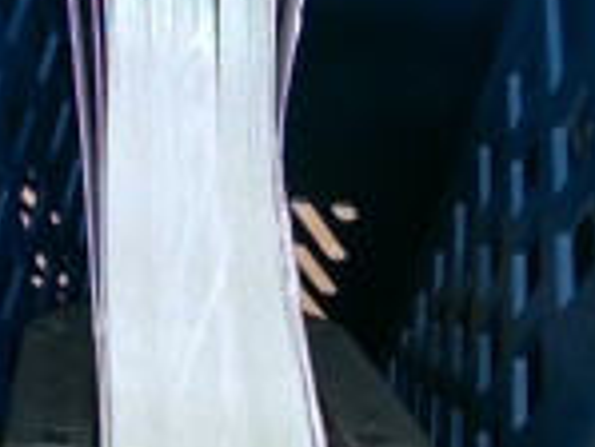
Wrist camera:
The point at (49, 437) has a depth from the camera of 3.0 inches.
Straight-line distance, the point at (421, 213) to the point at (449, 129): 1.2 inches.
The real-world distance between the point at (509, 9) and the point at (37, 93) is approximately 3.3 inches.
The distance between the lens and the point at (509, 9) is 6.7 inches.
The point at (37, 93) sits 5.9 inches from the camera.
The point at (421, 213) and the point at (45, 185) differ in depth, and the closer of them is the point at (45, 185).
